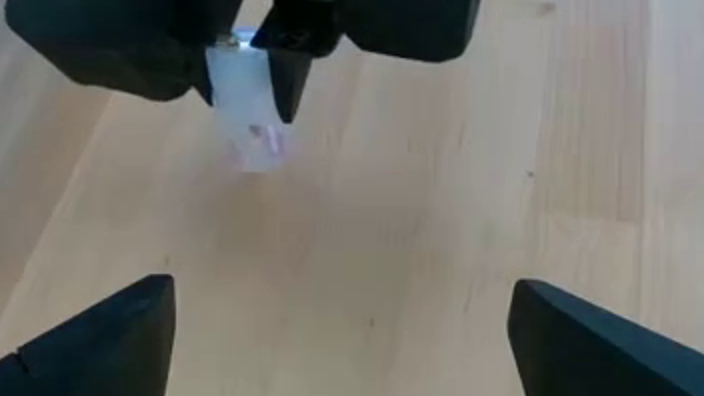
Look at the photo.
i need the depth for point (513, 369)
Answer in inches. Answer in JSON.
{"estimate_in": 10.6}
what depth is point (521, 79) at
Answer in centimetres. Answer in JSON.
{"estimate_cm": 34.3}
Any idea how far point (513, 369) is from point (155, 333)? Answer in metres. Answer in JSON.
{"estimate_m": 0.207}
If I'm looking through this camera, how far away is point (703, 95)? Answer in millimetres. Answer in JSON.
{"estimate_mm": 328}
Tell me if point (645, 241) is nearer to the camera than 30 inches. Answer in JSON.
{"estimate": true}
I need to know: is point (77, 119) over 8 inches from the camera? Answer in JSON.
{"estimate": true}
